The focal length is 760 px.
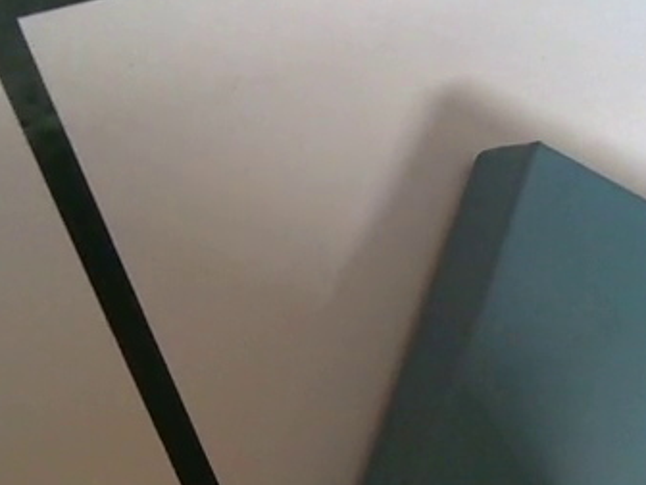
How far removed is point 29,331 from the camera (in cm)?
8.5

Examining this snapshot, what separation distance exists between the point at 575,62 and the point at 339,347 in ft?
0.167

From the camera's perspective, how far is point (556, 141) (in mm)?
103

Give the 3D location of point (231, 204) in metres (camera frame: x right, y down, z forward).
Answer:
(-0.010, -0.004, 0.091)

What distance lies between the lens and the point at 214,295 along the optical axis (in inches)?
3.55

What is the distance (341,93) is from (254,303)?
27mm

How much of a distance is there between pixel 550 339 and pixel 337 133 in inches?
1.40

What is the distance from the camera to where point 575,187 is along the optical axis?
8.8 cm

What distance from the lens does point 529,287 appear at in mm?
86

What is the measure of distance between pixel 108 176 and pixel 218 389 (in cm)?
2.7

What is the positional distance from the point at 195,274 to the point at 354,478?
3.2 centimetres

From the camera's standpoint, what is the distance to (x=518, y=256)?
0.282ft

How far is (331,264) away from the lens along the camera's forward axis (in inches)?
3.70

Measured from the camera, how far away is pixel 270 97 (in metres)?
0.092

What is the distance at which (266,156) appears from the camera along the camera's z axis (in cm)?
9.2

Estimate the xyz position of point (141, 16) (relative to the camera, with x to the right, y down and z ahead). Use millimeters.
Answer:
(-19, -24, 88)

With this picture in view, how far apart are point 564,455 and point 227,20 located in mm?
64

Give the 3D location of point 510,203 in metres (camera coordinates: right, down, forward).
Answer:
(0.022, -0.005, 0.087)
